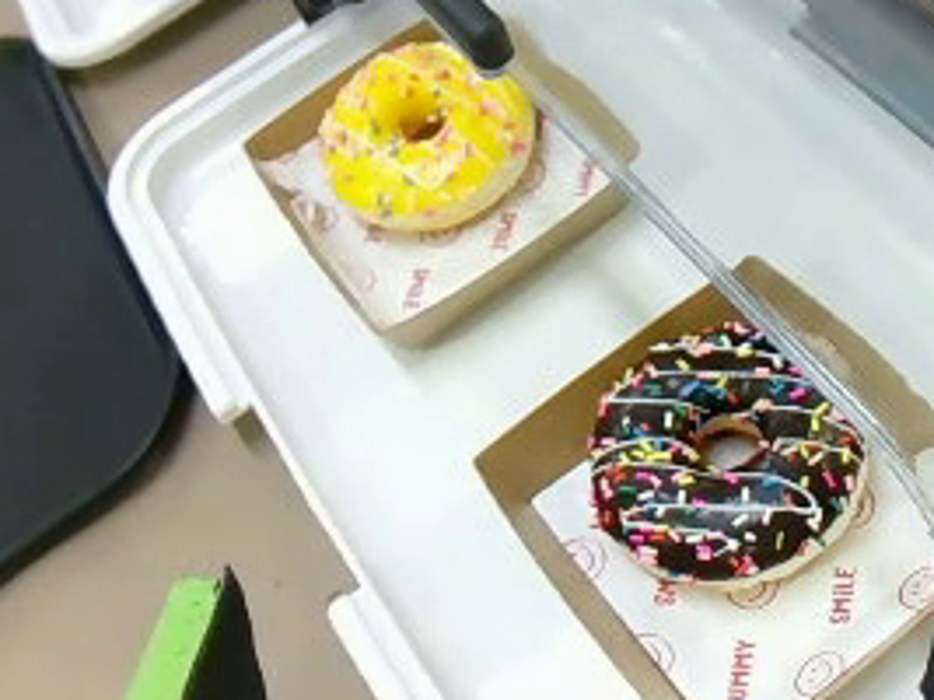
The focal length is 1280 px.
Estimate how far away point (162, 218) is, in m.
0.545
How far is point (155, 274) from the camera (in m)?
0.519
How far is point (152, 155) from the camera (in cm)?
55.5
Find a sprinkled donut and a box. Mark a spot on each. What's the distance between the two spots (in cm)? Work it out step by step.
Sprinkled donut: at (746, 523), depth ~ 39.8 cm
Box: at (411, 285), depth ~ 50.8 cm
Offset across the image ~ 14.5 cm
Depth offset = 50.8 - 39.8 = 11.0 cm
Total distance = sqrt(offset across the image**2 + depth offset**2) = sqrt(14.5**2 + 11.0**2) = 18.2 cm
